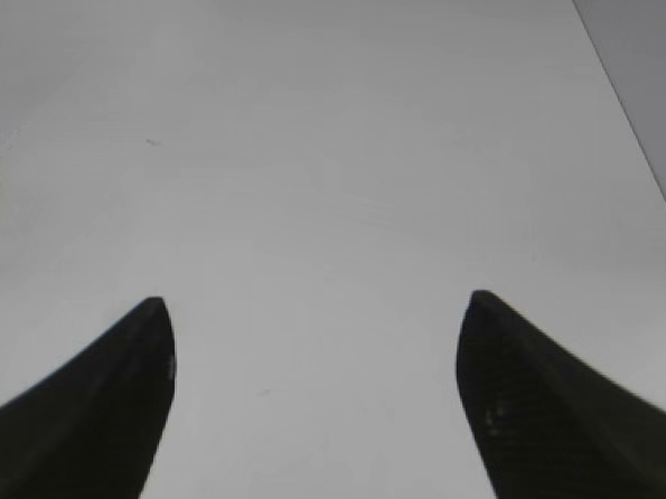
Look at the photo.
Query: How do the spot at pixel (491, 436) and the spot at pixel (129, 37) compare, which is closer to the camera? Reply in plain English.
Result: the spot at pixel (491, 436)
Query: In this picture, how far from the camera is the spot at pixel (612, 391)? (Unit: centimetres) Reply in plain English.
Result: About 8.5 cm from the camera.
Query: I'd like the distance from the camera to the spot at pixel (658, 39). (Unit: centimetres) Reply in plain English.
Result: It's 44.8 cm away.
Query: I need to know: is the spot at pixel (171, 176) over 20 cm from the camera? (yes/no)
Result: yes
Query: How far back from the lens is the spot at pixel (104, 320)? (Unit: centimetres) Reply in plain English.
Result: Around 34.3 cm.
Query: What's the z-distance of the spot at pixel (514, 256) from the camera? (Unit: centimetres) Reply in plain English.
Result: It's 39.2 cm away.
